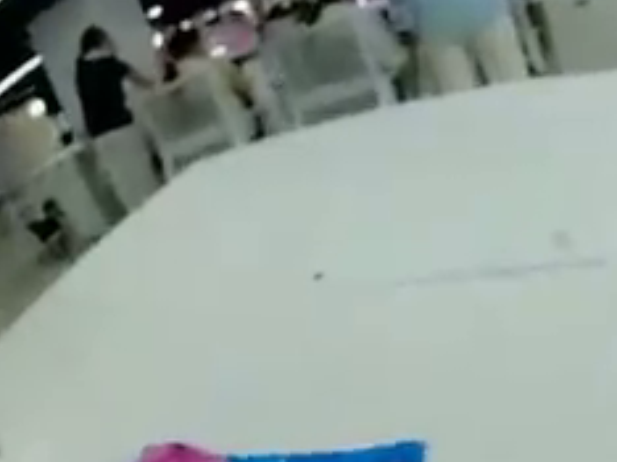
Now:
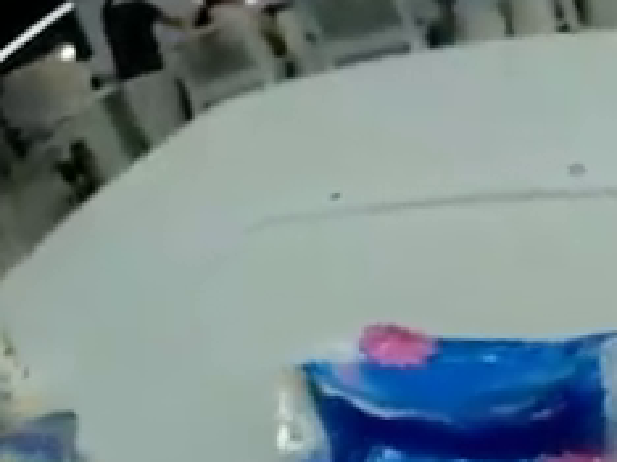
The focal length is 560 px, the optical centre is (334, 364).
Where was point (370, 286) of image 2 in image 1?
[361, 378]
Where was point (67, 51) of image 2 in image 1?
[36, 106]
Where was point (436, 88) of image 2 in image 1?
[409, 147]
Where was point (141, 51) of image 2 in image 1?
[110, 107]
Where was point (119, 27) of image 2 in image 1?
[90, 84]
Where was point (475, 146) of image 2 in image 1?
[456, 214]
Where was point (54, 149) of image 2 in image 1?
[26, 207]
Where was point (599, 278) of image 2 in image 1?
[594, 361]
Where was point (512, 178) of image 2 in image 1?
[497, 250]
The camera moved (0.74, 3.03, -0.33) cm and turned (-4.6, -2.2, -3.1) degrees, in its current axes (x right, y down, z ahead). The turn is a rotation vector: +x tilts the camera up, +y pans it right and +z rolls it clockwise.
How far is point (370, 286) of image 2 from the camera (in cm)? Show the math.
Same point in image 1: (361, 378)
Lens distortion: small
Without the rotation = (361, 378) rotated by (4.6, 2.2, 3.1) degrees = (383, 335)
Parallax in y = 335 - 286 = 49 px
Pixels from centre = 335 - 364 = -29 px
Depth = (focal length * move down - pixels from centre * move ahead) / parallax = (560 * 3.03 - (-29) * (-0.33)) / 49 = (1696.8 - 9.57) / 49 = 1687.23 / 49 = 34.4 cm
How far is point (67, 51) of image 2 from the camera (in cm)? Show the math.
Same point in image 1: (36, 106)
Lens distortion: too large to triangulate
Estimated depth ≈ 365.0 cm
